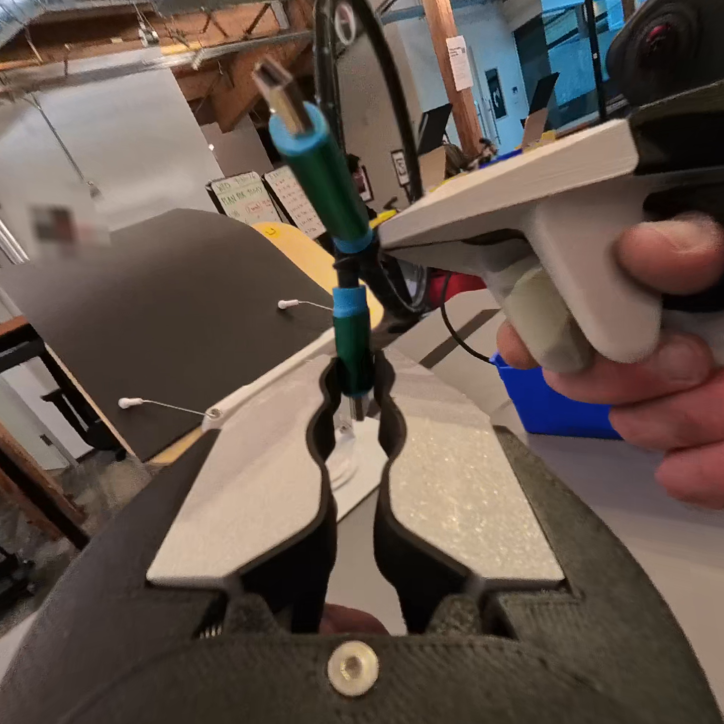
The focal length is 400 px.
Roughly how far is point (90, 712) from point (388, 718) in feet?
0.111

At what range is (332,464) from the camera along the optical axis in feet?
1.739

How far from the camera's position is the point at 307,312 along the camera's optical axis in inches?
19.46

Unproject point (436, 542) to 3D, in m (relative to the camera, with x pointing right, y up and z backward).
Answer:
(0.013, -0.031, -0.066)

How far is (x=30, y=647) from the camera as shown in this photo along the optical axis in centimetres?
5.1

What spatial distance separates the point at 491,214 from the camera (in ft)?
0.345

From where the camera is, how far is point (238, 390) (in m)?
0.396

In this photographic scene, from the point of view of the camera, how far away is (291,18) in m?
5.216

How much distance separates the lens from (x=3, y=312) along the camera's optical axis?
136.53 inches

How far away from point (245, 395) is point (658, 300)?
0.346 meters

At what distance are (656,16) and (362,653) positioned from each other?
0.235 meters

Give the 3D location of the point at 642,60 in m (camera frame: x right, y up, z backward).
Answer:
(0.114, 0.122, -0.176)

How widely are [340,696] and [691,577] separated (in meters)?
0.323

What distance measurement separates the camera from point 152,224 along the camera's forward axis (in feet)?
2.070

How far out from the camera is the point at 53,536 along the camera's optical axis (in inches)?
87.19

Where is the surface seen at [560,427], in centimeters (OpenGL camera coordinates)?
(20.5, -7.0, -41.6)

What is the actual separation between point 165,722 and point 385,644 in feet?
0.086
